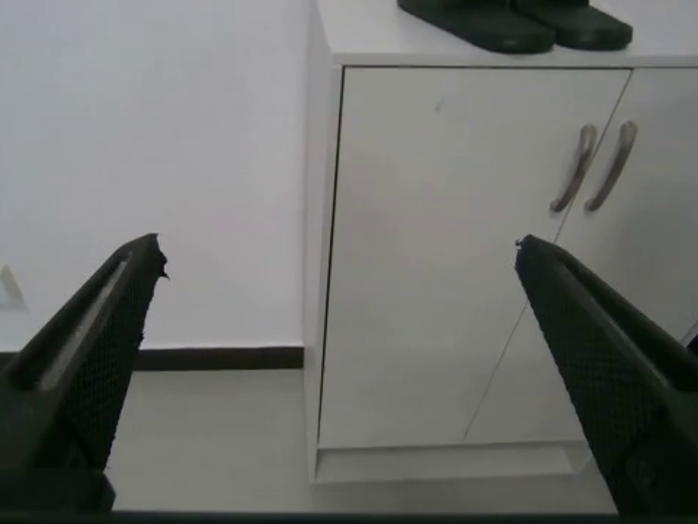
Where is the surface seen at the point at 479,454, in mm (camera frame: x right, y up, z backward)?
(231, -349, -876)

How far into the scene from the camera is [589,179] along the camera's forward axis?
0.447 metres

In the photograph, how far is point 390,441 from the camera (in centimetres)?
73.3

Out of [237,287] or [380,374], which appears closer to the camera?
[380,374]

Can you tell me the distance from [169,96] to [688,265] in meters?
0.630

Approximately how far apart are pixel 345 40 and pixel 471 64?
0.095m

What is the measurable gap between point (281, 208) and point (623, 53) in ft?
1.512

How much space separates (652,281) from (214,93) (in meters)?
0.558

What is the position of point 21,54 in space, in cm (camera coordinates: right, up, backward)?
(-39.1, 24.8, -52.5)

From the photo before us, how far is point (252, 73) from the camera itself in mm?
586

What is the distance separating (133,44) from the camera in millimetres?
541

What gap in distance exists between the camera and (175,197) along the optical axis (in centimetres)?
67.4

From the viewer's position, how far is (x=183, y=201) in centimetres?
68.1

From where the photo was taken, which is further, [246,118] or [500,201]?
[246,118]

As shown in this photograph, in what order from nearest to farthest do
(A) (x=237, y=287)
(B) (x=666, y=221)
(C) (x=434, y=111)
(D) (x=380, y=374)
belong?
(C) (x=434, y=111), (B) (x=666, y=221), (D) (x=380, y=374), (A) (x=237, y=287)

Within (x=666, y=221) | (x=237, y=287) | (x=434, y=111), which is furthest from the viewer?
(x=237, y=287)

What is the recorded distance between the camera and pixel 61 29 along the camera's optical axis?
0.517m

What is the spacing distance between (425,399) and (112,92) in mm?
574

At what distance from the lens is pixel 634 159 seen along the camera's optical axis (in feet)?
1.445

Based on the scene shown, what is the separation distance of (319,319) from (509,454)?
57.3 centimetres

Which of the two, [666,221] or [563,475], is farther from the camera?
[563,475]

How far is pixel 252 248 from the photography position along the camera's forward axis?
2.461 feet

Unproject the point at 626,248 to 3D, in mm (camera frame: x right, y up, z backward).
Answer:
(279, 14, -509)
